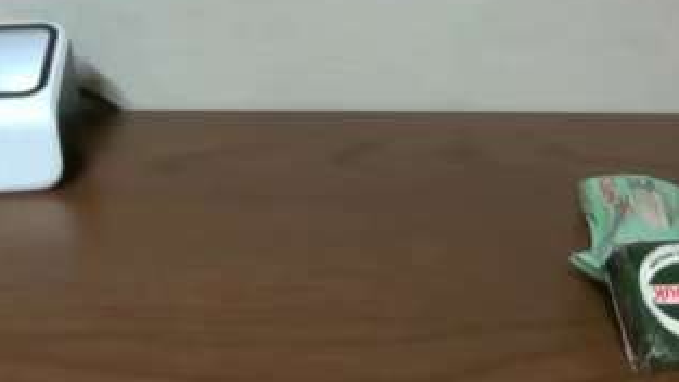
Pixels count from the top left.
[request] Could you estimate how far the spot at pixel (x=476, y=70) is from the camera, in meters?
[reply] That's 0.598 meters.
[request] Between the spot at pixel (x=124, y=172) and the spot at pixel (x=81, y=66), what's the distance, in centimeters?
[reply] It comes to 13.5 centimeters.
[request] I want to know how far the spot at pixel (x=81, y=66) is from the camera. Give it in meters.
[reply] The spot at pixel (x=81, y=66) sits about 0.597 meters away.
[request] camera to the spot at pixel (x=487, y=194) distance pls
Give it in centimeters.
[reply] Estimated at 49.5 centimeters.
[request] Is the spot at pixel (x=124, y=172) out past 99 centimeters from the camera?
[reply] no
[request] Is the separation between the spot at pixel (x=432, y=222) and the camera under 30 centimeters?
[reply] no
